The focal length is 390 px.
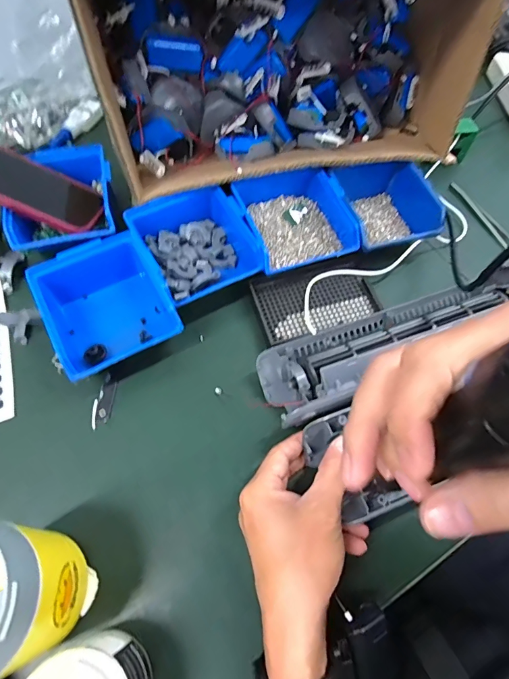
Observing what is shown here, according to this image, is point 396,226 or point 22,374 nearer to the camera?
point 22,374

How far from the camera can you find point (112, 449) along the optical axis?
0.382 m

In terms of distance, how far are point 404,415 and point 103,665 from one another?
0.250 meters

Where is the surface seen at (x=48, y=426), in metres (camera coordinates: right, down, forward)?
(-0.207, 0.087, 0.391)

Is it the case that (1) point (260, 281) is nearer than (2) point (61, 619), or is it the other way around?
(2) point (61, 619)

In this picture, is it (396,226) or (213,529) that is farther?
(396,226)

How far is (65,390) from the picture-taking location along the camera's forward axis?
0.405 meters

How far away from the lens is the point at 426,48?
51.8 cm

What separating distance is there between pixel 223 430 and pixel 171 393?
0.223 ft

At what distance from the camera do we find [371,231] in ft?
1.641

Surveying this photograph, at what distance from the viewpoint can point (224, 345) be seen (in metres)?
0.430

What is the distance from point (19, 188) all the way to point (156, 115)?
0.303m

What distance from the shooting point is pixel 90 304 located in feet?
1.504

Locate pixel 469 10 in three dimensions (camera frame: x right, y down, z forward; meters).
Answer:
(0.234, -0.359, 0.424)

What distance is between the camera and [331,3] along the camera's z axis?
0.534m

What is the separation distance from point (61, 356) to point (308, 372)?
229 mm

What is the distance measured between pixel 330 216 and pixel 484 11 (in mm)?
248

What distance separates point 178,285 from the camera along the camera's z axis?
42.6 cm

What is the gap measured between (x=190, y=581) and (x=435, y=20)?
68.9 cm

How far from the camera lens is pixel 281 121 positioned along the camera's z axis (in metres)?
0.503

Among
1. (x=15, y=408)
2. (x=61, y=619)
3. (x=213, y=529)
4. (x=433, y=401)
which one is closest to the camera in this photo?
(x=433, y=401)

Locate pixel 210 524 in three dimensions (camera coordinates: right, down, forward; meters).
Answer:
(-0.040, 0.169, 0.355)

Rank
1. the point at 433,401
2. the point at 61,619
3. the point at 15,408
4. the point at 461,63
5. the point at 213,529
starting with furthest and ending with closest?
the point at 461,63 > the point at 15,408 > the point at 213,529 > the point at 61,619 > the point at 433,401
